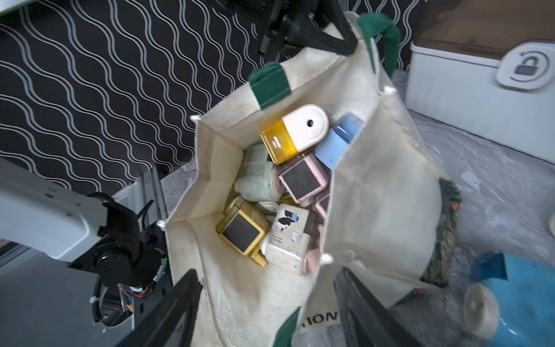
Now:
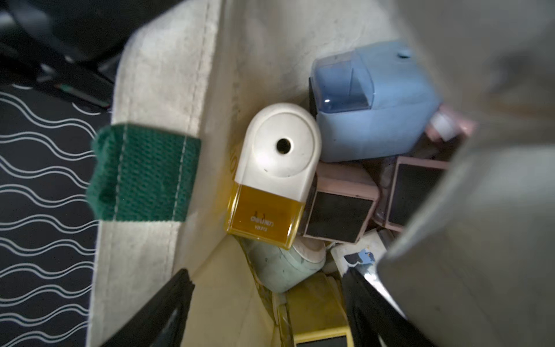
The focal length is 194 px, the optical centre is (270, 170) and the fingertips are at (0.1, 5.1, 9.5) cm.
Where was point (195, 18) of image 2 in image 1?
[325, 60]
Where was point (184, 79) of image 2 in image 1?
[307, 73]
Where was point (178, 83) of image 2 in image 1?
[304, 72]
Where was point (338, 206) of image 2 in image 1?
[305, 175]
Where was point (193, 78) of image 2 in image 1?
[308, 75]
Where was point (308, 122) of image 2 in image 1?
[325, 123]
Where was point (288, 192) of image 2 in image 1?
[296, 142]
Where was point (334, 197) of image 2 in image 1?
[307, 168]
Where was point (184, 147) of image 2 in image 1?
[285, 87]
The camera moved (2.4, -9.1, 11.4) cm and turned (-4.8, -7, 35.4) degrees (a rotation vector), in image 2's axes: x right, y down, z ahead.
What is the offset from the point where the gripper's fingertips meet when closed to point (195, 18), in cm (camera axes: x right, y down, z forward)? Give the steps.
Same point in image 1: (325, 60)
Lens distortion: small, but non-square pixels can throw off triangulation
Depth: about 7.6 cm
Right of the camera: about -2.9 cm
Down from the camera: about -5.5 cm
Offset = (right, down, depth) - fingertips = (-2.9, -5.5, 7.6) - (0.1, 5.1, 9.5) = (-3.0, -10.6, -1.9) cm
Would closing now pinch that exact spot? no
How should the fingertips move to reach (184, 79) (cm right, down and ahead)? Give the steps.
Same point in image 1: (307, 73)
Lens distortion: small, but non-square pixels can throw off triangulation
Depth: about 8.1 cm
Right of the camera: about -3.5 cm
Down from the camera: about -3.5 cm
Offset = (right, down, depth) - fingertips = (-3.5, -3.5, 8.1) - (0.1, 5.1, 9.5) = (-3.6, -8.6, -1.4) cm
Would closing now pinch that exact spot? no
